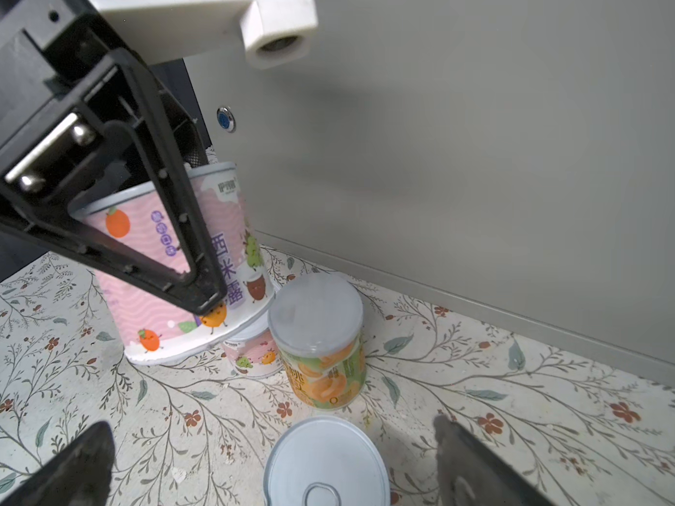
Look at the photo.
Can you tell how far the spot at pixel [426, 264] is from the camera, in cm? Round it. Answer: 34
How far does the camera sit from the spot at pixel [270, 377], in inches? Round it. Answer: 12
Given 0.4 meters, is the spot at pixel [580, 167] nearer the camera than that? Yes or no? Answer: Yes.
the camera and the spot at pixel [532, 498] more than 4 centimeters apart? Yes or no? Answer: Yes.
